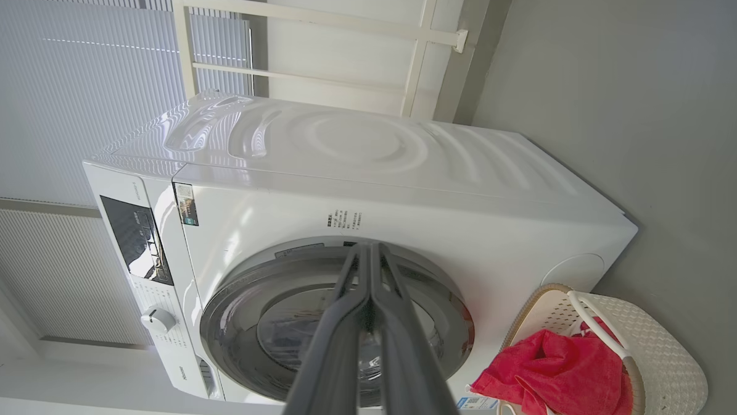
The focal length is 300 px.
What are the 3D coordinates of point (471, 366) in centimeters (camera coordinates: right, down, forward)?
(20.9, 32.4, 62.8)

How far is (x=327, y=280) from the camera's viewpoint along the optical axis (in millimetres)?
437

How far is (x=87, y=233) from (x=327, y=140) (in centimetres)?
167.3

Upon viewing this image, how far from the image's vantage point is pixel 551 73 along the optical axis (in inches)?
29.09

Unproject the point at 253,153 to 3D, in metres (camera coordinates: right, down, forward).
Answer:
(-0.177, -0.083, 0.462)

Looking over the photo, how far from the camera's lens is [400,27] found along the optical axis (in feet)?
3.474

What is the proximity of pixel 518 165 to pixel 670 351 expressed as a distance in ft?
1.082

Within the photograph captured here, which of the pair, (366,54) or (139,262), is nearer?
(139,262)

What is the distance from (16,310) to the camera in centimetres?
170.9

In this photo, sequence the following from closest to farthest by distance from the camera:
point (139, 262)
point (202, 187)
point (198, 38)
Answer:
point (202, 187) → point (139, 262) → point (198, 38)

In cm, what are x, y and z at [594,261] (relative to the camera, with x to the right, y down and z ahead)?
(35.1, 8.4, 47.8)

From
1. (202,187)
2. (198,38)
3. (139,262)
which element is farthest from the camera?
(198,38)

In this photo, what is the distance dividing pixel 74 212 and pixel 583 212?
6.587ft

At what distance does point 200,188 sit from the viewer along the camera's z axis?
390mm

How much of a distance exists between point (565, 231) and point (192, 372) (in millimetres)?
763

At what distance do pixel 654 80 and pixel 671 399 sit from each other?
45.7 cm

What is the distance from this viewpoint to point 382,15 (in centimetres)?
108.0

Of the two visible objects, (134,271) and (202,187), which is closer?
(202,187)

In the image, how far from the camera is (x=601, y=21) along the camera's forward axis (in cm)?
58.8

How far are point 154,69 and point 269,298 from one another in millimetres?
1175

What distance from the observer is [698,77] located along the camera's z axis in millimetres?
410

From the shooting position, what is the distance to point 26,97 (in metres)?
1.139

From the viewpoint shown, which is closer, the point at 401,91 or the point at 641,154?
the point at 641,154
